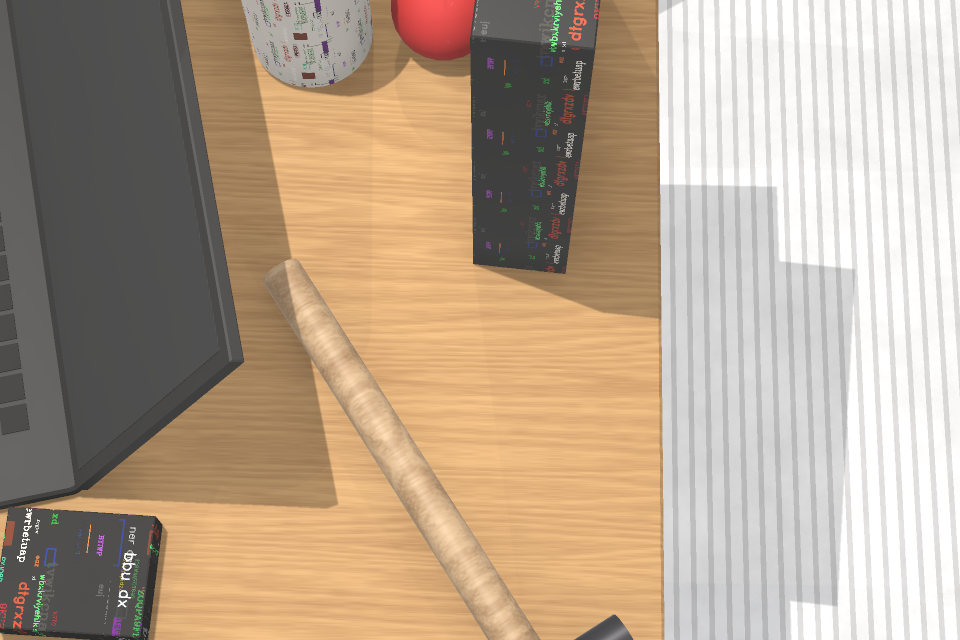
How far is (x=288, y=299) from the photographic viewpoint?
3.456 ft

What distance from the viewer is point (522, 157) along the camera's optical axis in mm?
922

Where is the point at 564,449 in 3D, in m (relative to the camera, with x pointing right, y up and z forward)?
(0.050, -0.076, 1.049)

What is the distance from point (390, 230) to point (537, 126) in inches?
9.01

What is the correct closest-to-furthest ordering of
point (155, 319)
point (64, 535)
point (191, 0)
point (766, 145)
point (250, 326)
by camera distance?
point (155, 319)
point (64, 535)
point (250, 326)
point (191, 0)
point (766, 145)

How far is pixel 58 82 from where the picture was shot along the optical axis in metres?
1.053

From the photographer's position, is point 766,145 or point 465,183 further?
point 766,145

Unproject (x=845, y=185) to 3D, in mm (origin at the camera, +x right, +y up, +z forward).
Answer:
(368, 135, 1790)

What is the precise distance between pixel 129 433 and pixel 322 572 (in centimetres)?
14.3

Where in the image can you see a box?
(78,574)

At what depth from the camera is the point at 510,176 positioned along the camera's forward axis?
948mm

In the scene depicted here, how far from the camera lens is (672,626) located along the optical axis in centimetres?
165.2

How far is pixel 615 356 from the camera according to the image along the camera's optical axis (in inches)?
42.02

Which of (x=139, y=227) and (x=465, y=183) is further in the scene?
(x=465, y=183)

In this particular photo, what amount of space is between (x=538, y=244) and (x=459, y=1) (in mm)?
160

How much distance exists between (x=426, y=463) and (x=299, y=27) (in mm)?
265

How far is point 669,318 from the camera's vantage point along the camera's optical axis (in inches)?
68.74

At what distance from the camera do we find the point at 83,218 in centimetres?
102.1
